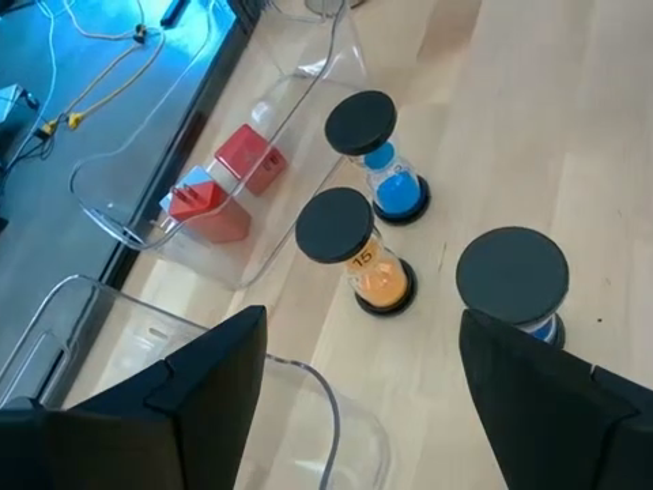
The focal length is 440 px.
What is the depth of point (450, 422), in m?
0.27
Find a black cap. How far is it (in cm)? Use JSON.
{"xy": [336, 218], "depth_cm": 24.8}
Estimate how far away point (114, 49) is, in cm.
282.9
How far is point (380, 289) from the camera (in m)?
0.30
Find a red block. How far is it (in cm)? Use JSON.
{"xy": [245, 147], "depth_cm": 42.3}
